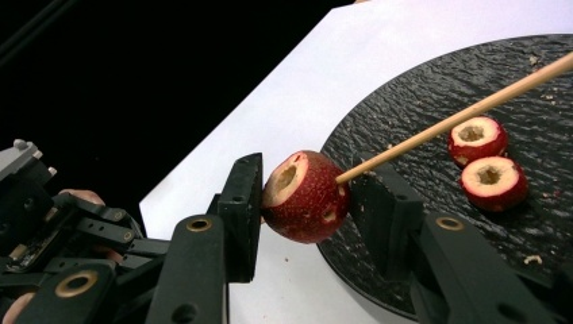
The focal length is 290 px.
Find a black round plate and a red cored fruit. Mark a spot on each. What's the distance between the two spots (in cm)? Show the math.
Black round plate: pixel (406, 101), depth ≈ 24.5 cm
Red cored fruit: pixel (304, 199), depth ≈ 8.9 cm
Gap in the image plane ≈ 11.3 cm
Depth gap = 24.5 - 8.9 = 15.6 cm
Total distance = √(gap in the image plane² + depth gap²) = √(11.3² + 15.6²) = 19.3 cm
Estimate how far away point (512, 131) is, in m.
0.177
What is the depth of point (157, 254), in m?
0.185
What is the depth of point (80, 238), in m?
0.206
